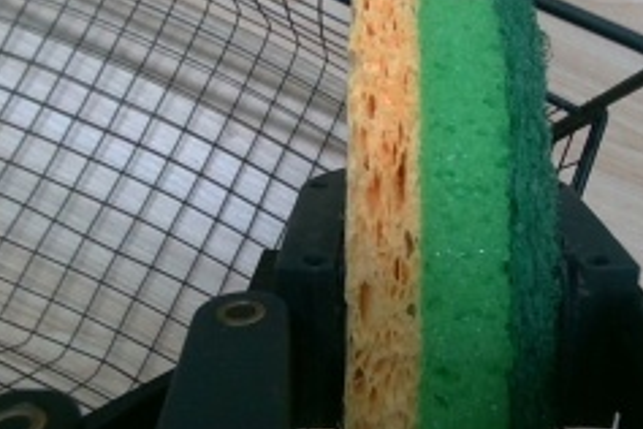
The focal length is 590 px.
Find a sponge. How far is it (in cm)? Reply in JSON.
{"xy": [451, 248], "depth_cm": 6.6}
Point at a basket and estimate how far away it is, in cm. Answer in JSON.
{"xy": [61, 199], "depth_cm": 21.8}
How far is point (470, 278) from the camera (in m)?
0.07
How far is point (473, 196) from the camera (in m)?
0.07
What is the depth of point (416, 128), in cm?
6.8
